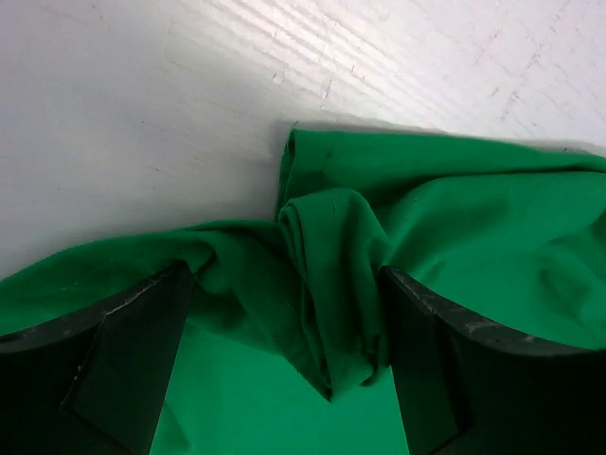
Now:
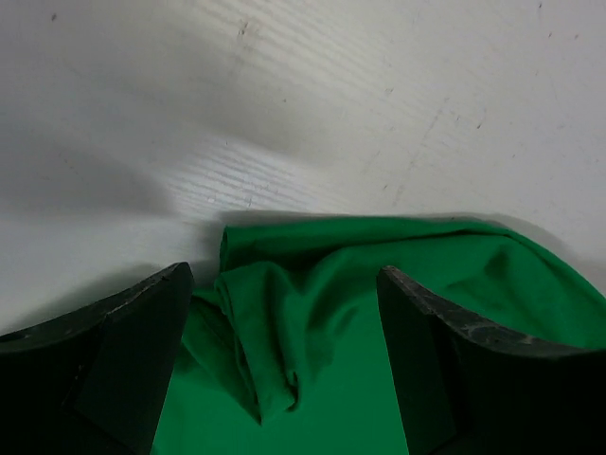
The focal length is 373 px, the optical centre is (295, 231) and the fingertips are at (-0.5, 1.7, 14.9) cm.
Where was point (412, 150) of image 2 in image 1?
[537, 35]
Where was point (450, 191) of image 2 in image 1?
[570, 108]
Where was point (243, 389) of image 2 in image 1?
[307, 355]
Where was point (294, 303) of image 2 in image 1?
[376, 246]
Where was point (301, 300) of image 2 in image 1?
[385, 243]
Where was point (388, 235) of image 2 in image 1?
[491, 164]
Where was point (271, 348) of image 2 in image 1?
[346, 303]
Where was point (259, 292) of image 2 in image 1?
[338, 228]
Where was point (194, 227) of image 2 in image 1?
[253, 119]
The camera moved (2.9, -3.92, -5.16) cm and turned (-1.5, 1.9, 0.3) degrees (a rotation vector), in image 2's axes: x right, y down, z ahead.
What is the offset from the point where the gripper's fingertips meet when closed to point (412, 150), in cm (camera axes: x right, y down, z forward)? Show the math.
In image 1: (537, 35)
Lens distortion: small
With the camera's turn undone = (537, 35) rotated by (1.5, -1.9, -0.3) degrees = (522, 25)
Disparity in y = 25 − 150 = -125 px
Pixels from centre = 25 − 231 = -206 px
Depth = (focal length × move down − pixels from centre × move ahead) / disparity = (373 × (-3.92) − (-206) × (-5.16)) / (-125) = (-1462.16 − 1062.96) / (-125) = -2525.12 / (-125) = 20.2 cm
Right of the camera = (x − centre x) × depth / focal length = (412 − 295) × 20.2 / 373 = 6.3 cm
Down from the camera = (y − centre y) × depth / focal length = (150 − 231) × 20.2 / 373 = -4.4 cm
Offset = (right, down, depth) − fingertips = (6.3, -4.4, 20.2) − (-0.5, 1.7, 14.9) = (6.8, -6.1, 5.3) cm
Would closing now pinch that exact spot? no
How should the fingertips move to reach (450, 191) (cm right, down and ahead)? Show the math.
In image 1: (570, 108)
Lens distortion: small
With the camera's turn undone = (570, 108) rotated by (1.5, -1.9, -0.3) degrees = (553, 99)
Disparity in x = 553 − 450 = 103 px
Pixels from centre = 553 − 295 = 258 px
Depth = (focal length × move right − pixels from centre × move ahead) / disparity = (373 × 2.9 − 258 × (-5.16)) / 103 = (1081.7 − (-1331.28)) / 103 = 2412.98 / 103 = 23.4 cm
Right of the camera = (x − centre x) × depth / focal length = (450 − 295) × 23.4 / 373 = 9.7 cm
Down from the camera = (y − centre y) × depth / focal length = (191 − 231) × 23.4 / 373 = -2.5 cm
Offset = (right, down, depth) − fingertips = (9.7, -2.5, 23.4) − (-0.5, 1.7, 14.9) = (10.2, -4.2, 8.5) cm
Would closing now pinch that exact spot? no
